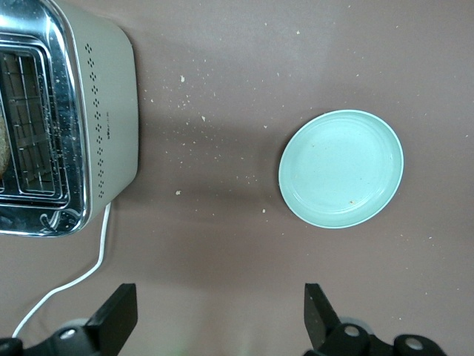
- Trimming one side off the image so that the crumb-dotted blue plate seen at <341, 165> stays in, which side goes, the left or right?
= left
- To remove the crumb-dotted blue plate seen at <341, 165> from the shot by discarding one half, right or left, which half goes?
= right
